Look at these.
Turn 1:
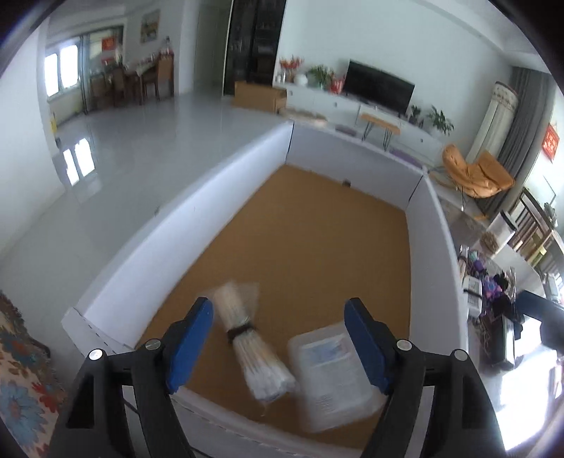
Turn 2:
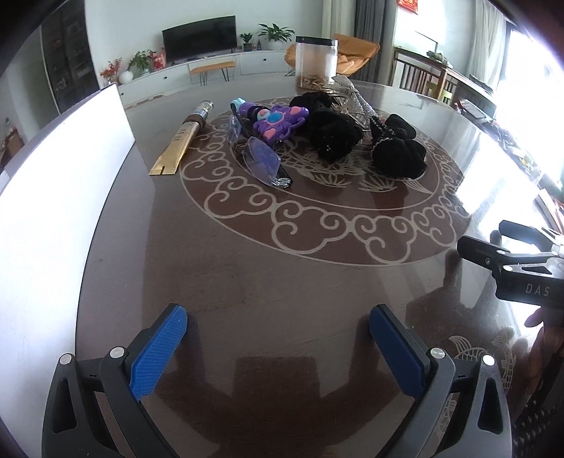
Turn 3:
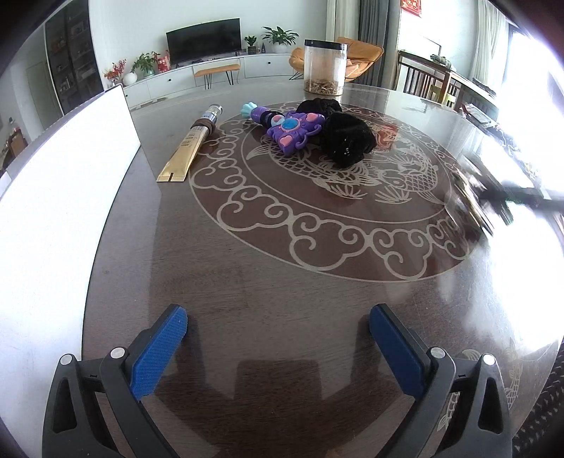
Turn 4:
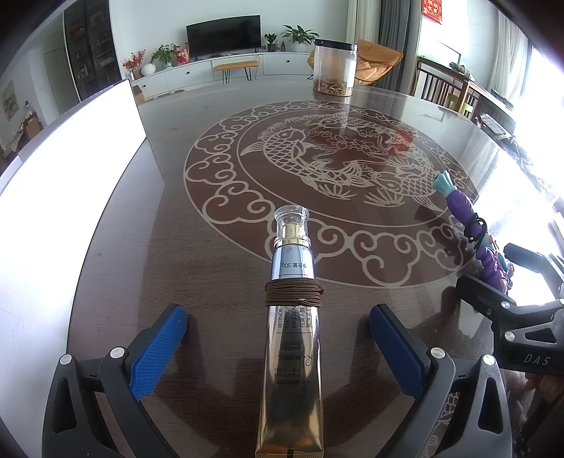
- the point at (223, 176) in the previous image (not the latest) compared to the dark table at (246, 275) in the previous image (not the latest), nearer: the dark table at (246, 275) in the previous image (not the latest)
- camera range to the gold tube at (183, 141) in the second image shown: 8 inches
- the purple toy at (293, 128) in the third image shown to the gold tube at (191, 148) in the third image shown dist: 4 inches
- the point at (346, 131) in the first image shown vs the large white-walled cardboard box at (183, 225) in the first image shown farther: the point at (346, 131) in the first image shown
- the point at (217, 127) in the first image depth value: 82 inches
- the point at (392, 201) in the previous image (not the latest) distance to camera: 7 inches
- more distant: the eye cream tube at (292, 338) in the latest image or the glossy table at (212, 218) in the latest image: the glossy table
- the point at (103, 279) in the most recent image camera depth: 5 inches
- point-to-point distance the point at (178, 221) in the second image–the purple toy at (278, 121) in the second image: 5 inches
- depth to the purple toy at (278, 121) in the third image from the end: 8 inches
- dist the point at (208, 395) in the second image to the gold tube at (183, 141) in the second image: 9 inches
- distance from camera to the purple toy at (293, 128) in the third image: 8 inches
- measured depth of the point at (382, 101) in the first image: 85 inches
